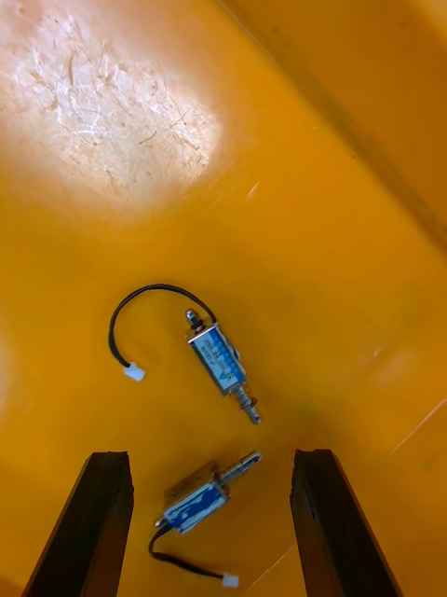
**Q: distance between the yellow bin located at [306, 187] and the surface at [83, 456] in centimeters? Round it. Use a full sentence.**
The segment joining the yellow bin located at [306, 187] and the surface at [83, 456] has a length of 16 centimetres.

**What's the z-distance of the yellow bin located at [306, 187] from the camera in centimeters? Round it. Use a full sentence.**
As far as I can tell, the yellow bin located at [306, 187] is 16 centimetres from the camera.

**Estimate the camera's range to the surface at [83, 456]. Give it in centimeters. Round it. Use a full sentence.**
The z-distance from the camera to the surface at [83, 456] is 17 centimetres.

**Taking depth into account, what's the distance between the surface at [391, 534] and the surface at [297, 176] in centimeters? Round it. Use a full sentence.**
distance from the surface at [391, 534] to the surface at [297, 176] is roughly 17 centimetres

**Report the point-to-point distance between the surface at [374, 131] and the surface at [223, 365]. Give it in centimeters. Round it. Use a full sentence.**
The 3D distance between the surface at [374, 131] and the surface at [223, 365] comes to 11 centimetres.

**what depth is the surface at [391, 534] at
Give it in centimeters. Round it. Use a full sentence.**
The surface at [391, 534] has a depth from the camera of 17 centimetres.

